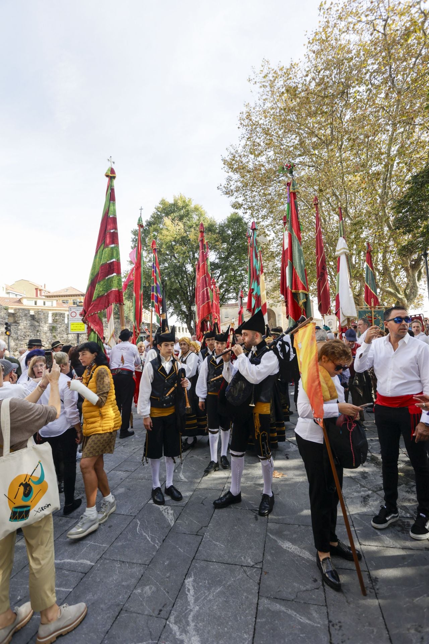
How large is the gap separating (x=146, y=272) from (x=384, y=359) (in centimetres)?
2678

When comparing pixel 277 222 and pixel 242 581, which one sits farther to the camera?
pixel 277 222

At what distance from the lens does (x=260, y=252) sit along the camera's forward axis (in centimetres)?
1891

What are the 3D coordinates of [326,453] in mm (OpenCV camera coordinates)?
(939, 1102, 2789)

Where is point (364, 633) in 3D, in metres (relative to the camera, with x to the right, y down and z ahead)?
(0.98, 2.04, 2.18)

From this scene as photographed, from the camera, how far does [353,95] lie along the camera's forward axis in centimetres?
1380

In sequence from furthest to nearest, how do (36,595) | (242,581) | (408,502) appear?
(408,502) > (242,581) > (36,595)

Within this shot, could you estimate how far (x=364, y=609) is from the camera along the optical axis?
2.36m

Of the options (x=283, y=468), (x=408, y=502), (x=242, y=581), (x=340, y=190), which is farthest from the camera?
(x=340, y=190)

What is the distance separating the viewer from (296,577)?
8.85 feet

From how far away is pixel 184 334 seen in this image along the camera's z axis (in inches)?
2409

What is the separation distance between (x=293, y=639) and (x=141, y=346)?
8.56 m

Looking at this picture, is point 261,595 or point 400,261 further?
point 400,261

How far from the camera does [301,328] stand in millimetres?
3020

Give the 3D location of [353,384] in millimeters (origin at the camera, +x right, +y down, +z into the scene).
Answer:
(3135, 1410, 7512)

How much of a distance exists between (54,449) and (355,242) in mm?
15484

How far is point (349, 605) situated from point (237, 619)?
2.69 feet

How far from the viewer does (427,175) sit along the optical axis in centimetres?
1045

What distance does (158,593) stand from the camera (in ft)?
8.50

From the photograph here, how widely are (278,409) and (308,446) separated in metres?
1.25

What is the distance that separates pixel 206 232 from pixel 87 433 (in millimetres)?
27476

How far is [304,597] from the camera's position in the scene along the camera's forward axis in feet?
8.18

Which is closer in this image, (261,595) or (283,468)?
(261,595)
